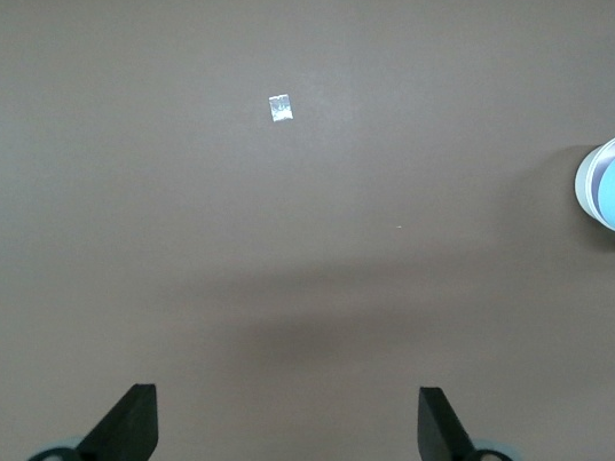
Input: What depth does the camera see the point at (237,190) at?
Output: 21.9 inches
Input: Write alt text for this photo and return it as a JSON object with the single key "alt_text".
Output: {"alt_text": "A plain grey-brown surface seen from above, with a small shiny silver piece, part of a round white and blue object at the right edge, and two dark gripper fingers at the bottom."}
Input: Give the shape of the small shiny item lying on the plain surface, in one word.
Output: Square
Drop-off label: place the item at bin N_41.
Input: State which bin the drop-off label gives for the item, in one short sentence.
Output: The item should go in bin N_41.
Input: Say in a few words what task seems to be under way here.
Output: Possibly picking up a small silvery piece
